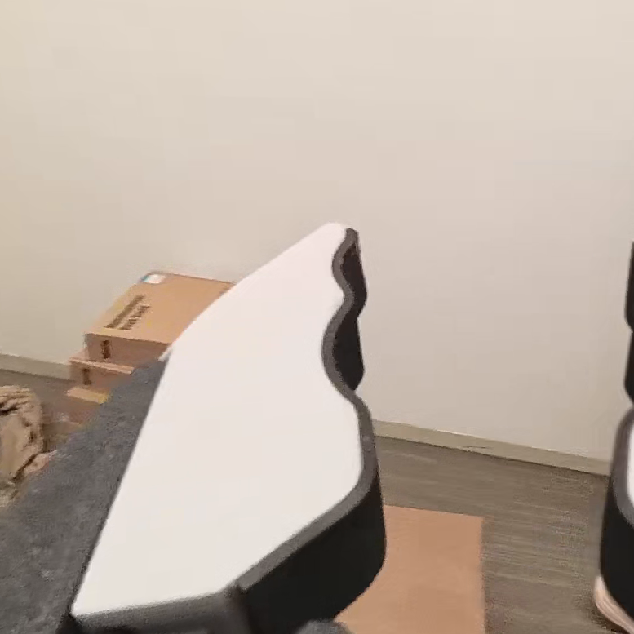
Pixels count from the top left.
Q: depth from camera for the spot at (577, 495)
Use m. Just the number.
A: 1.91
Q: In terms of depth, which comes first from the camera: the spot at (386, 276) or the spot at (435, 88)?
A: spot at (435, 88)
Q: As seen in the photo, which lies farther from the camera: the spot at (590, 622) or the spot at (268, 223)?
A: spot at (268, 223)
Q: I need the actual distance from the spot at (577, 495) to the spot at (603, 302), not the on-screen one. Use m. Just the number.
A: 0.62
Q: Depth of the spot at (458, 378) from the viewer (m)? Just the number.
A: 1.98
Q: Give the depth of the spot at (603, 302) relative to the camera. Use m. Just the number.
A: 1.74
